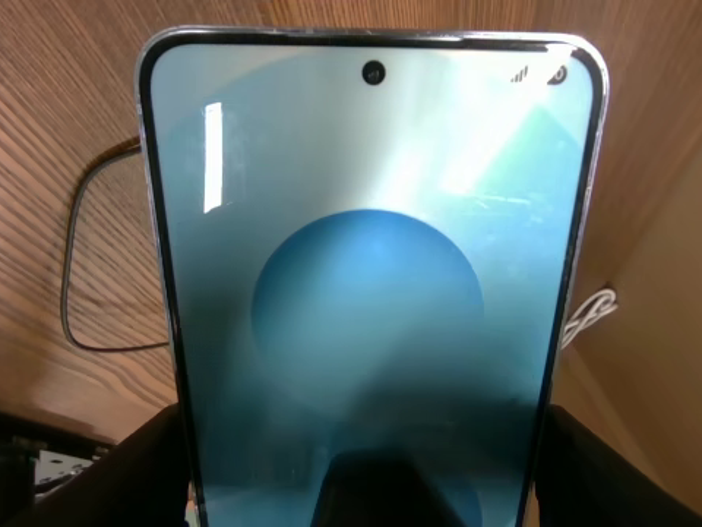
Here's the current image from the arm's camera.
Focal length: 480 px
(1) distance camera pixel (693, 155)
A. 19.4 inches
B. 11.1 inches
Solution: A. 19.4 inches
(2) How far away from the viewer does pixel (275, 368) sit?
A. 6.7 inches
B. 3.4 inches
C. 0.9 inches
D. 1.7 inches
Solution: B. 3.4 inches
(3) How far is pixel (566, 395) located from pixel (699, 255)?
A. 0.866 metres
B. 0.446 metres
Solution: B. 0.446 metres
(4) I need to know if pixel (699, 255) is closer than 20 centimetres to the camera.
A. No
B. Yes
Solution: A. No
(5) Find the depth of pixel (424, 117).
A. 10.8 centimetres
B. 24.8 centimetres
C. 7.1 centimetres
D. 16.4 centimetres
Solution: C. 7.1 centimetres
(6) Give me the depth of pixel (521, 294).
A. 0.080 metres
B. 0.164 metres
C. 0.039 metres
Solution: A. 0.080 metres
